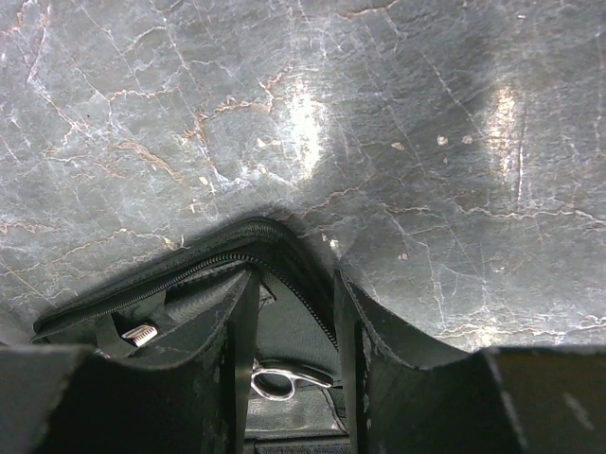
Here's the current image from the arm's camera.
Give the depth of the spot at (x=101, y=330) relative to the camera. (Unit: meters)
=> 0.21 m
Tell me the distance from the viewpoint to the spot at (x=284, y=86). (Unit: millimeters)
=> 120 mm
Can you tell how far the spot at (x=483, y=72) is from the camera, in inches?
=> 4 in
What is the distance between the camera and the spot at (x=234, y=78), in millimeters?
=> 124 mm
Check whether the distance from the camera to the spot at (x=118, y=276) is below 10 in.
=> Yes
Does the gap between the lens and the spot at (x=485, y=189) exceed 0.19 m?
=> No
